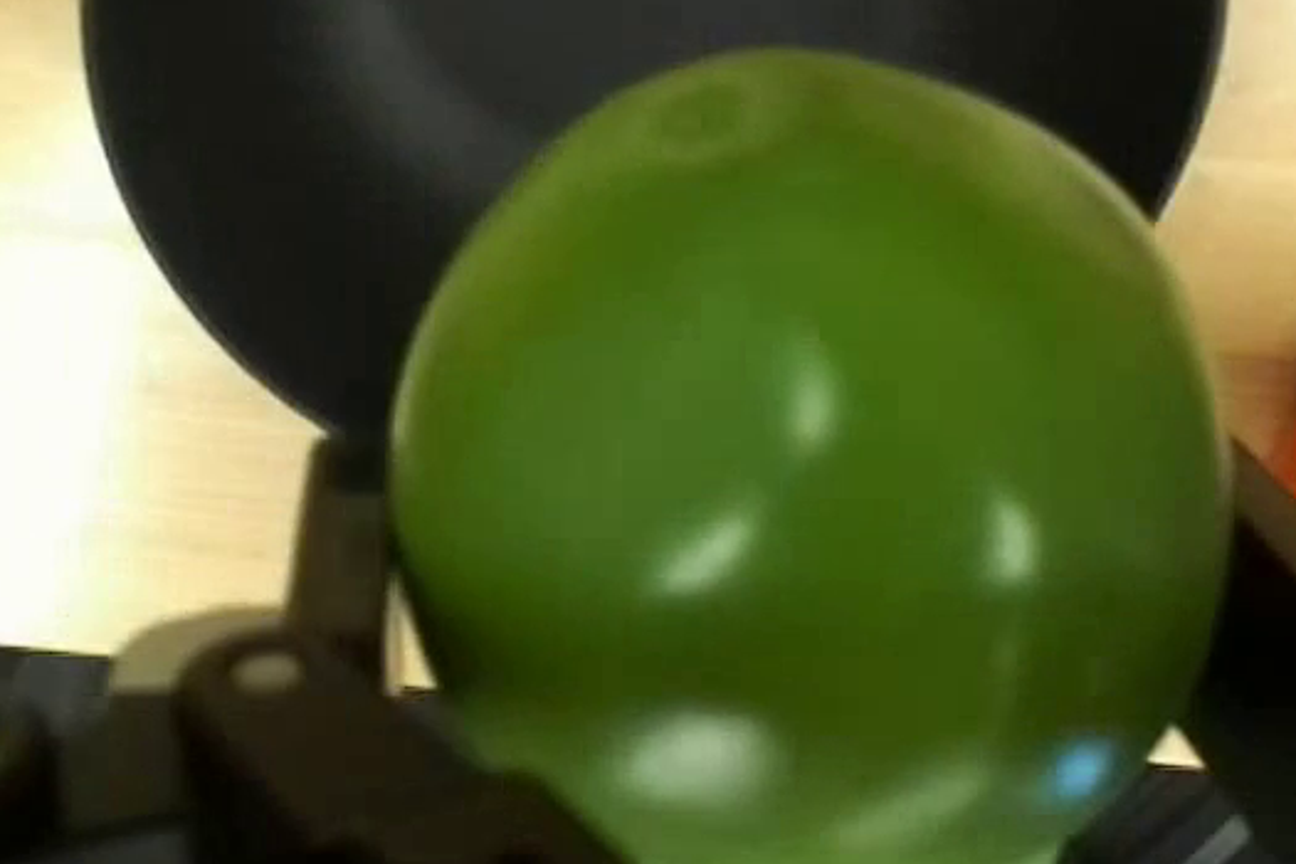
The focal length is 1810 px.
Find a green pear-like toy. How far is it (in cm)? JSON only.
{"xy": [810, 430], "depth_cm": 12.2}
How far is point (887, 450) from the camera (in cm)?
12.2
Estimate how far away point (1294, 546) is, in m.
0.143
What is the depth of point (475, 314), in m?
0.137
